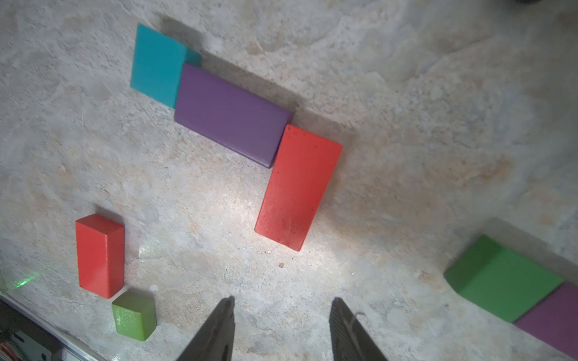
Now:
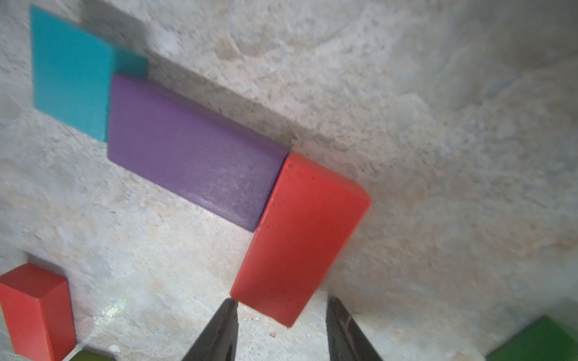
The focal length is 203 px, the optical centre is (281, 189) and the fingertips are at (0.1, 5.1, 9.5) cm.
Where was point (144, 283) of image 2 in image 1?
[184, 226]
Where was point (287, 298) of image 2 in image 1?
[294, 227]
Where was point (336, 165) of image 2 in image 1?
[326, 123]
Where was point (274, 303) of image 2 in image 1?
[286, 232]
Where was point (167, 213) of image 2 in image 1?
[206, 166]
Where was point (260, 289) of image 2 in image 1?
[274, 222]
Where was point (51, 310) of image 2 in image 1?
[112, 247]
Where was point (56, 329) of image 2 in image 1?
[111, 269]
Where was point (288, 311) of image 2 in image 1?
[295, 238]
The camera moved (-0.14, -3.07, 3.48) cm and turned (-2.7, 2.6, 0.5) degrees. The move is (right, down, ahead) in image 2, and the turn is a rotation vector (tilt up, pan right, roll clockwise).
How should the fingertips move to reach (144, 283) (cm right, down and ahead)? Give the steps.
Same point in image 1: (184, 226)
Lens distortion: small
With the camera's turn undone = (184, 226) rotated by (2.7, -2.6, -0.5) degrees = (174, 218)
Shift in y = 218 - 283 = -65 px
Pixels from centre = 218 - 189 = 29 px
Depth = (focal length · move down - pixels from centre · move ahead) / shift = (203 · (-3.07) - 29 · 3.48) / (-65) = (-623.21 - 100.92) / (-65) = -724.13 / (-65) = 11.1 cm
Right of the camera ≈ -7.5 cm
Down from the camera ≈ 4.8 cm
Offset = (right, down, depth) - fingertips = (-7.5, 4.8, 11.1) - (0.1, 5.1, 9.5) = (-7.6, -0.3, 1.6) cm
Would the fingertips close on that exact spot? no
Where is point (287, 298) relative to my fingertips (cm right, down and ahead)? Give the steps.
Same point in image 1: (294, 227)
Lens distortion: small
With the camera's turn undone = (294, 227) rotated by (2.7, -2.6, -0.5) degrees = (285, 217)
Shift in y = 217 - 298 = -81 px
Pixels from centre = 217 - 189 = 28 px
Depth = (focal length · move down - pixels from centre · move ahead) / shift = (203 · (-3.07) - 28 · 3.48) / (-81) = (-623.21 - 97.44) / (-81) = -720.65 / (-81) = 8.9 cm
Right of the camera ≈ 0.3 cm
Down from the camera ≈ 4.5 cm
Offset = (right, down, depth) - fingertips = (0.3, 4.5, 8.9) - (0.1, 5.1, 9.5) = (0.2, -0.6, -0.6) cm
Would the fingertips close on that exact spot? yes
